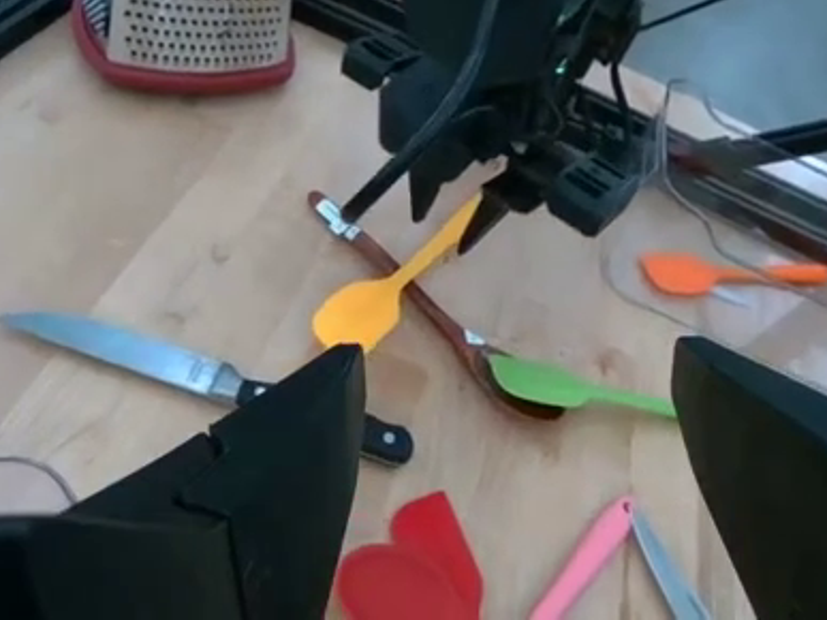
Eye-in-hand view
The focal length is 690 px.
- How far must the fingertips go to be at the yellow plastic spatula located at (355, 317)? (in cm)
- 30.6 cm
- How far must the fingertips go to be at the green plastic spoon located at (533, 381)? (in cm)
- 32.5 cm
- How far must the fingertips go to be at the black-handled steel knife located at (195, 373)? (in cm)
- 29.8 cm
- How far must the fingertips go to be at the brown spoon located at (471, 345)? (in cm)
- 33.4 cm
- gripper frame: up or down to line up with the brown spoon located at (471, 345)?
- down
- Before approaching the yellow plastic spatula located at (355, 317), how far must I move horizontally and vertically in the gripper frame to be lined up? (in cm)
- left: 6.7 cm, down: 12.5 cm
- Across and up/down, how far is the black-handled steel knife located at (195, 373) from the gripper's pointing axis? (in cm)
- left: 14.6 cm, down: 13.4 cm
